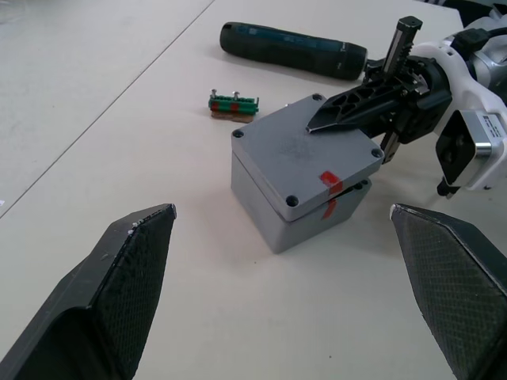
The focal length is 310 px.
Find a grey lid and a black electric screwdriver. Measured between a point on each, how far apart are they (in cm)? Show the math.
Grey lid: at (302, 168), depth ≈ 18.9 cm
Black electric screwdriver: at (326, 57), depth ≈ 33.7 cm
Difference in the image plane ≈ 13.9 cm
Depth difference = 33.7 - 18.9 = 14.8 cm
Total distance = √(difference in the image plane² + depth difference²) = √(13.9² + 14.8²) = 20.3 cm
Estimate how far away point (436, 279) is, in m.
0.077
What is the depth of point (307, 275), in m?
0.223
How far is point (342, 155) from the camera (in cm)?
19.4
